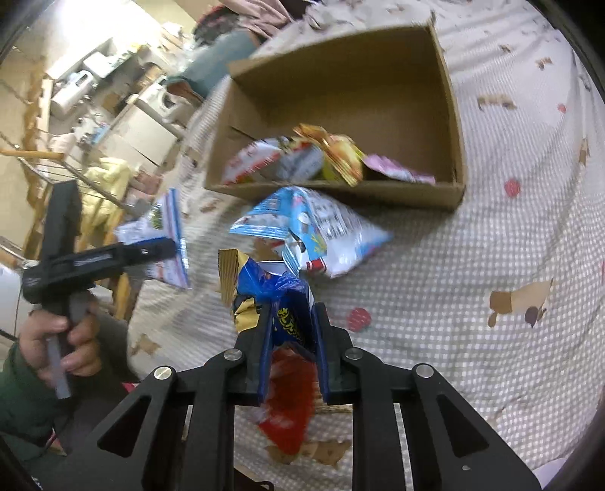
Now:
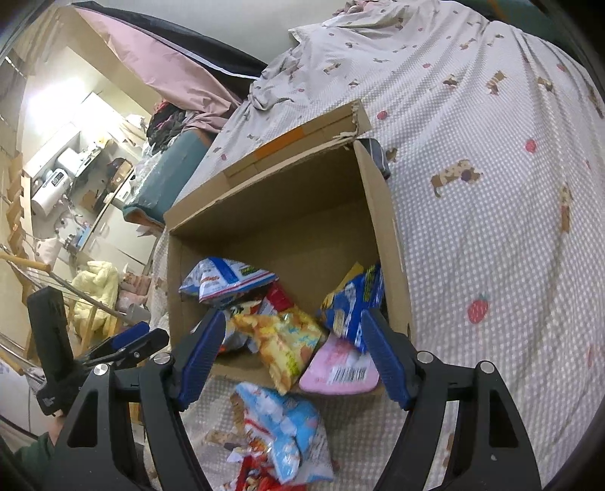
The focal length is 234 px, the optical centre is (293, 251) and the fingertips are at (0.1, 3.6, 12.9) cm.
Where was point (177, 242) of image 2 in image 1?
[236, 86]
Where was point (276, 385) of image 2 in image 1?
[345, 177]
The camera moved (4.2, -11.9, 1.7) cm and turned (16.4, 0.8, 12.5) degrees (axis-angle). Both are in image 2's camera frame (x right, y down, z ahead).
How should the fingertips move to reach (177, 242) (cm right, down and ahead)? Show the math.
Match in image 1: (236, 86)
Lens distortion: too large to triangulate
Depth ≈ 31.3 cm
Right of the camera ≈ -16.9 cm
Down from the camera ≈ -1.3 cm
Offset = (right, down, depth) - fingertips = (-16.9, -1.3, 31.3) - (0.1, 3.6, 12.9) = (-17.0, -4.9, 18.4) cm
If I closed now, would that point be between the fingertips? no
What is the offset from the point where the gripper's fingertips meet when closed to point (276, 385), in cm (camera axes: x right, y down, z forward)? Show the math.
Match in image 1: (345, 177)
Lens distortion: too large to triangulate
Depth ≈ 16.3 cm
Right of the camera ≈ -1.3 cm
Down from the camera ≈ 10.6 cm
Offset = (right, down, depth) - fingertips = (-1.3, 10.6, 16.3) - (0.1, 3.6, 12.9) = (-1.4, 7.0, 3.4) cm
If I closed now, would that point be between the fingertips? no
